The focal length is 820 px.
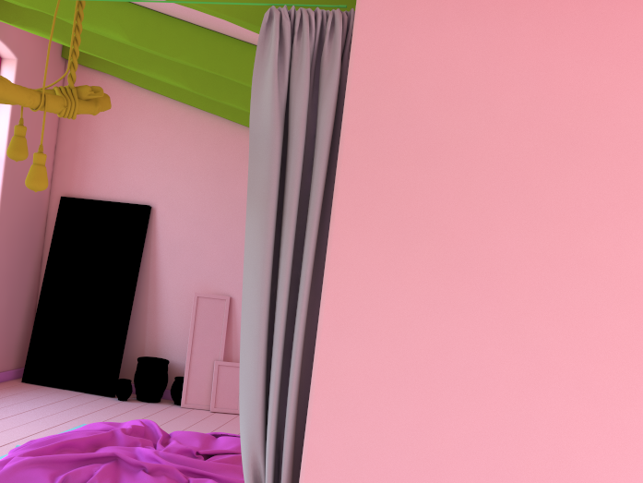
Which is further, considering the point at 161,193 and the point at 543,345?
the point at 161,193

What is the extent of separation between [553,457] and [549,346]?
14.7 inches

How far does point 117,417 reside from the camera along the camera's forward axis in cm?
809

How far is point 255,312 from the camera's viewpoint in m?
3.12

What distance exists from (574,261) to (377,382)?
2.60 feet

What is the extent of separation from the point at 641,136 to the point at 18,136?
275cm

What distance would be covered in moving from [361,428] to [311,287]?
585mm

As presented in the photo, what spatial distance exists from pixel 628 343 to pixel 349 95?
1.28m

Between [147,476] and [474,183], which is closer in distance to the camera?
[474,183]

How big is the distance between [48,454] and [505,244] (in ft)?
11.7

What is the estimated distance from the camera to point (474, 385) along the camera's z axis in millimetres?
2873

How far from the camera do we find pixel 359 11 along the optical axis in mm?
2996

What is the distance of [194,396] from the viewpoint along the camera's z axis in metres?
9.03

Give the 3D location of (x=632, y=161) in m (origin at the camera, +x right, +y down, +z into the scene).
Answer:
(1.04, -0.27, 2.81)

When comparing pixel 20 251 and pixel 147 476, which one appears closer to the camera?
pixel 147 476

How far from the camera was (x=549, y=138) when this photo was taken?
2.86m

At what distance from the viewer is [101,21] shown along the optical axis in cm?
570

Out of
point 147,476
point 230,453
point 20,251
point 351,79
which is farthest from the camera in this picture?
point 20,251

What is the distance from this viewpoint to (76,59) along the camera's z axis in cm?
386

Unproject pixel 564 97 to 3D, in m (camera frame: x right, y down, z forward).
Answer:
(0.83, -0.49, 2.86)

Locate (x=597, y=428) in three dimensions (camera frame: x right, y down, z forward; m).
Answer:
(0.92, 0.63, 2.80)

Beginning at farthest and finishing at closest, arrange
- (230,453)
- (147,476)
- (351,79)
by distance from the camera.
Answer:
(230,453), (147,476), (351,79)

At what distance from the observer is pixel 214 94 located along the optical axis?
293 inches
